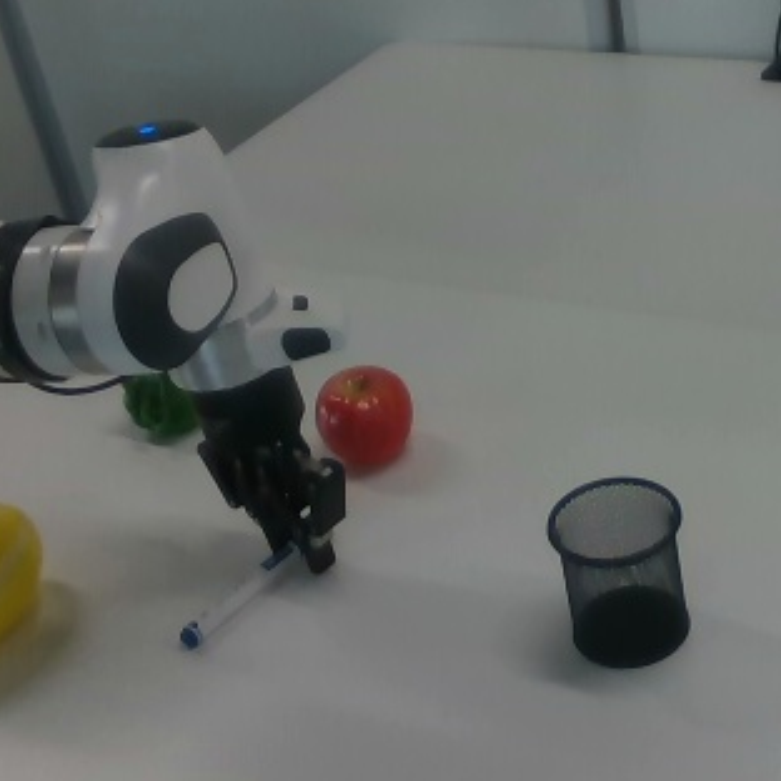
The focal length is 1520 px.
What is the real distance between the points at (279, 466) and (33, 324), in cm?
22.7
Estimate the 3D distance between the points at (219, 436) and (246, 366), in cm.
6.5
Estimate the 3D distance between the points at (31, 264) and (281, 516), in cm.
31.7
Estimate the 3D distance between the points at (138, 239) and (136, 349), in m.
0.07
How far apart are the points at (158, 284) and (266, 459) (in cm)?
21.8
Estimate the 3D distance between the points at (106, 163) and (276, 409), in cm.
21.1
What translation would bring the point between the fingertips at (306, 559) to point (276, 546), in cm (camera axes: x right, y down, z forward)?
-2.4, -1.0, 0.1
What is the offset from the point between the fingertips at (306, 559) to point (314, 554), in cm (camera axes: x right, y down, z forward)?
1.1, -0.7, -3.0
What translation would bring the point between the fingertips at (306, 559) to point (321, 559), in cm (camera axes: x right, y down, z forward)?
1.7, -0.4, -3.1
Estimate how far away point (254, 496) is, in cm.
114.2
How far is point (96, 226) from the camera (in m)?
0.94
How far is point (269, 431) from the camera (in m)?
1.08
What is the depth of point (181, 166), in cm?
97.2
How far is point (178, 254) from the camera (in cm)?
93.7
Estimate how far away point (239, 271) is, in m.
1.02
